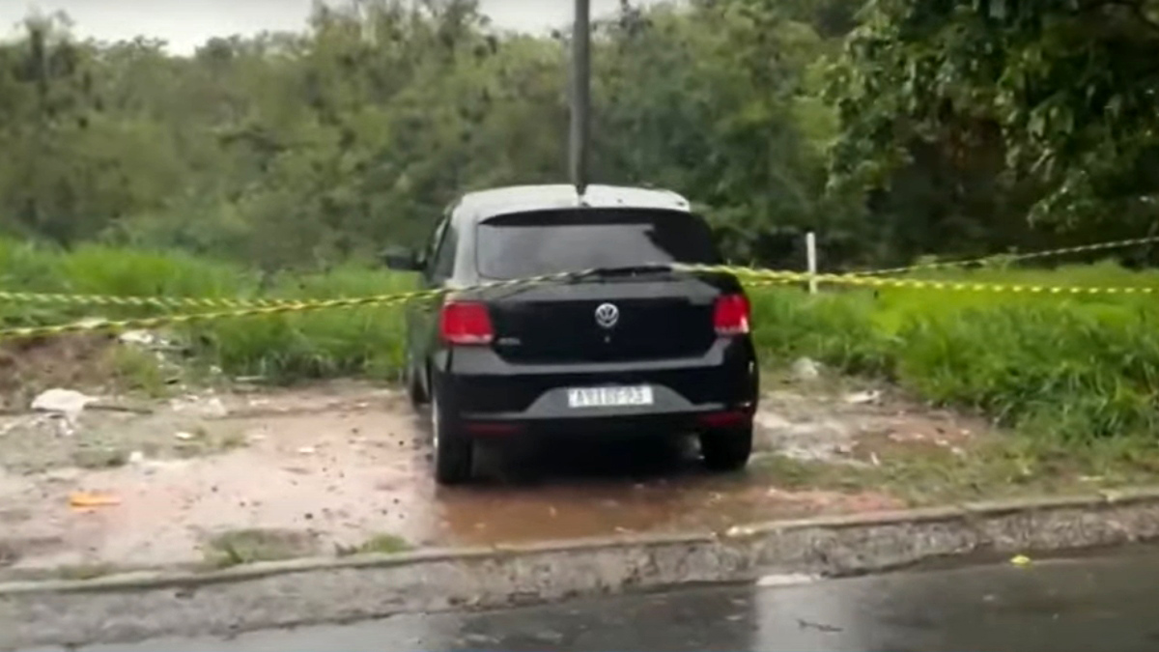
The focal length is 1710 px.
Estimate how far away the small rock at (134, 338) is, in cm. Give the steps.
Edges: (117, 336), (155, 338)
True size ≈ 29.4 cm
Size in the image = √((155 − 117)² + (338 − 336)²) = 38 px
Distance = focal length × true size ÷ size in the image = 1710 × 29.4 ÷ 38 = 1323.0 cm
